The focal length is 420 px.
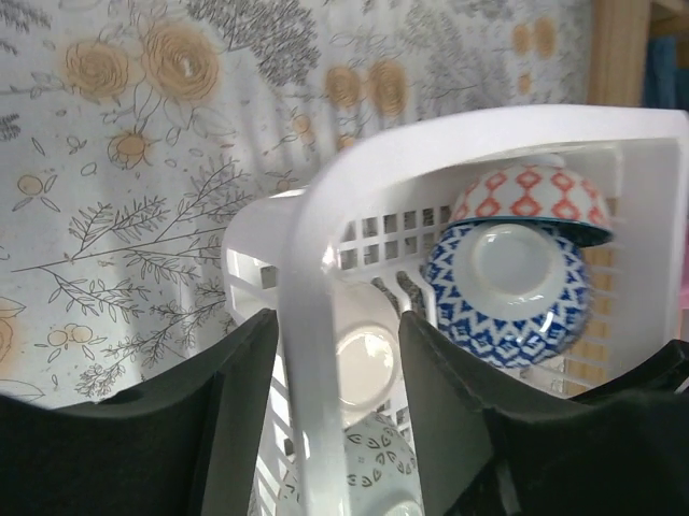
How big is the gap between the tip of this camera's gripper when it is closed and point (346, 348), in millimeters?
78

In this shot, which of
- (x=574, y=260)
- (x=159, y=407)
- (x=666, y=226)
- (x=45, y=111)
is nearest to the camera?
(x=159, y=407)

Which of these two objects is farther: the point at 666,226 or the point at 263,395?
the point at 666,226

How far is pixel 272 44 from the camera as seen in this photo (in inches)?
9.93

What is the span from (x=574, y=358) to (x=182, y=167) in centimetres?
33.1

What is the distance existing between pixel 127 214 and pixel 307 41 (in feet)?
0.506

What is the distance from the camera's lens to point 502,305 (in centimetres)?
25.7

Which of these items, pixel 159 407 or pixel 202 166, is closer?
pixel 159 407

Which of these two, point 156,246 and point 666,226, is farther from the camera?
point 666,226

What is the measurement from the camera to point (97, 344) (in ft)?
0.718

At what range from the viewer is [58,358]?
210 millimetres

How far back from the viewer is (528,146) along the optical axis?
17.7cm

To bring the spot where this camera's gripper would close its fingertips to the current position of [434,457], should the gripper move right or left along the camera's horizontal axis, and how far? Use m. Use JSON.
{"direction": "right", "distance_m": 0.023}

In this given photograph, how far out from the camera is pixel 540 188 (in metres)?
0.264

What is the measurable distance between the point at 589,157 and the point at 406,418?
24.8 centimetres

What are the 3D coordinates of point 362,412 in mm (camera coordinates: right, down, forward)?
(9, 84, 237)

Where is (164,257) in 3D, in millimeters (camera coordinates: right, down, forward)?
(-102, -4, 233)

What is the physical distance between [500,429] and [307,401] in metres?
0.091

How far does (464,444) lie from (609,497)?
3.3 centimetres

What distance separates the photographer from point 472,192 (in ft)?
0.965

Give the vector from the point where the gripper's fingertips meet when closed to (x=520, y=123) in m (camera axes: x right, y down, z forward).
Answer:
(0.074, -0.076, 0.019)

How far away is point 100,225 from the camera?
0.212 m

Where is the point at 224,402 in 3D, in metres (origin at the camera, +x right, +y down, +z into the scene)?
(-0.024, 0.027, 0.083)

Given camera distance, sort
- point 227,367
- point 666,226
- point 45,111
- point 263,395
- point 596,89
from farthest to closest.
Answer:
point 596,89, point 666,226, point 45,111, point 263,395, point 227,367

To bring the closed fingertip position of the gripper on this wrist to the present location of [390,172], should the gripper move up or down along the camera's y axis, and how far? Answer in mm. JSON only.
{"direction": "up", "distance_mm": 50}

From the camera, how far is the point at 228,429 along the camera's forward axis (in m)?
0.086

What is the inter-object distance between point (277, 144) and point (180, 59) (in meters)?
0.070
